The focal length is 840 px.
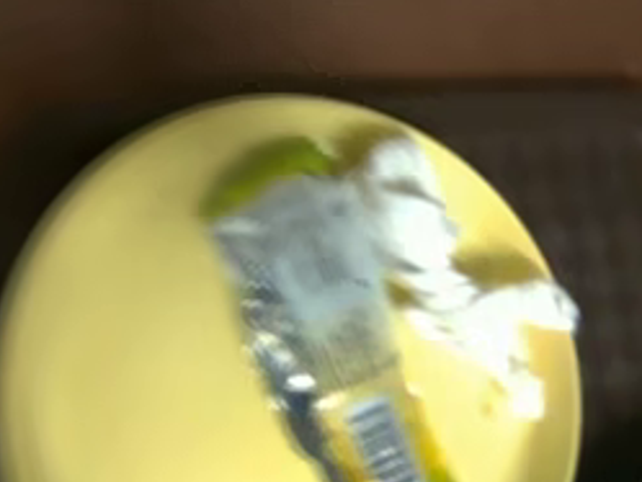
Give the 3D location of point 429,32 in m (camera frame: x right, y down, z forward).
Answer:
(0.042, -0.082, 0.328)

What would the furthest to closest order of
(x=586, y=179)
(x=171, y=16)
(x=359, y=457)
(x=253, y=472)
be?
1. (x=586, y=179)
2. (x=171, y=16)
3. (x=253, y=472)
4. (x=359, y=457)

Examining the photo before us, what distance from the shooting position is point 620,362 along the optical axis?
317mm

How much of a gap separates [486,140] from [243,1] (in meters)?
0.106

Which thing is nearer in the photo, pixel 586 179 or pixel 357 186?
pixel 357 186

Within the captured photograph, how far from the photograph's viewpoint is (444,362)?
11.46 inches

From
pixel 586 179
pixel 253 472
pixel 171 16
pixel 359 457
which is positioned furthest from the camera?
pixel 586 179

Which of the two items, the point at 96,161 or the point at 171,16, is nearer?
the point at 96,161

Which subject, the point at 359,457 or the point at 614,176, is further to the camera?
the point at 614,176

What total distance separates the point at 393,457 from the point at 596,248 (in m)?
0.128

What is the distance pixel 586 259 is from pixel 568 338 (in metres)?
0.049

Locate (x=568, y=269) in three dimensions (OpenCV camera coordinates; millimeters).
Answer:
(93, 11, 320)

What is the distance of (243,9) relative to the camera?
309mm

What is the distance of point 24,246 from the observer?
0.269m

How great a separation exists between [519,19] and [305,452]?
0.192 m

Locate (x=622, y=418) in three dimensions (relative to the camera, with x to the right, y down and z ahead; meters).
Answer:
(0.110, 0.065, 0.312)

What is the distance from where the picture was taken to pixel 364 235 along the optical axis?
0.893 feet

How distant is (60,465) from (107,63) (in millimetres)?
136

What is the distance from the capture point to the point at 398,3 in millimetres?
327

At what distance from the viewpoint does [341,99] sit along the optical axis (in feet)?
1.020

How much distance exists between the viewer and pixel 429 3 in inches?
13.03

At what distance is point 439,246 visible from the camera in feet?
0.905

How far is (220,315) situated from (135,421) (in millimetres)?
43
